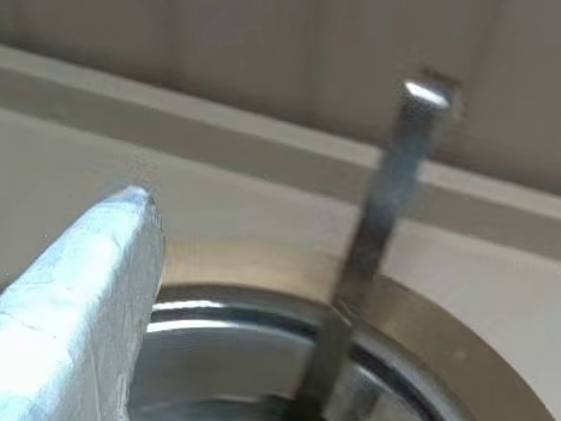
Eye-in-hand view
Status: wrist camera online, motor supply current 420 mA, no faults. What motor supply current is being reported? The reported motor supply current is 420 mA.
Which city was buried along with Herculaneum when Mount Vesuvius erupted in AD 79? Pompeii was buried in that eruption too.
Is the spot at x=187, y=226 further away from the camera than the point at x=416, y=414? yes
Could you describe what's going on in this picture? This is a slightly blurry close-up of a round, shiny metal object on a pale surface, with a long metal strip like a handle rising from it. A silvery, wrinkled gripper finger reaches in from the left. Behind them is a plain grey-brown backdrop.
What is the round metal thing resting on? A pale, light-coloured surface
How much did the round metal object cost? I can't tell its price from the photo.
